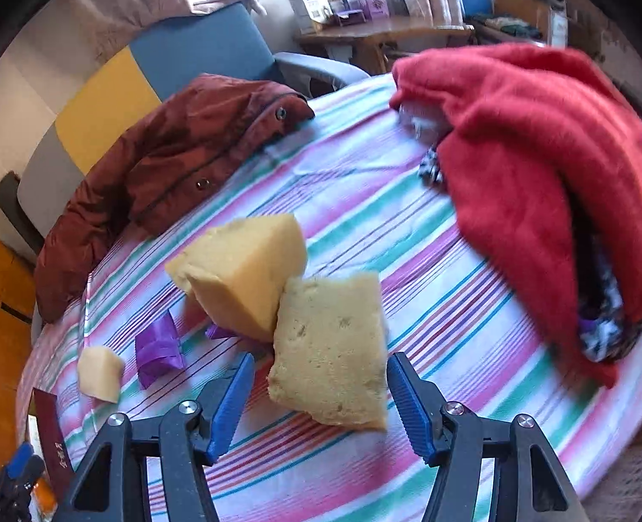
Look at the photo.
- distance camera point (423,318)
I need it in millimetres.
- Approximately 154 mm.
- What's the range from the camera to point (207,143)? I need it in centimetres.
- Maybe 28.9 cm.
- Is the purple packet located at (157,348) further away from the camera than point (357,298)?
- yes
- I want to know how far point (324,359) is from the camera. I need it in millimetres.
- Approximately 119 mm.
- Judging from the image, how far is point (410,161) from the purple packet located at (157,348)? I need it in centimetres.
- approx 28.1 cm
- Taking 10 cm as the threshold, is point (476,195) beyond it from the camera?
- yes
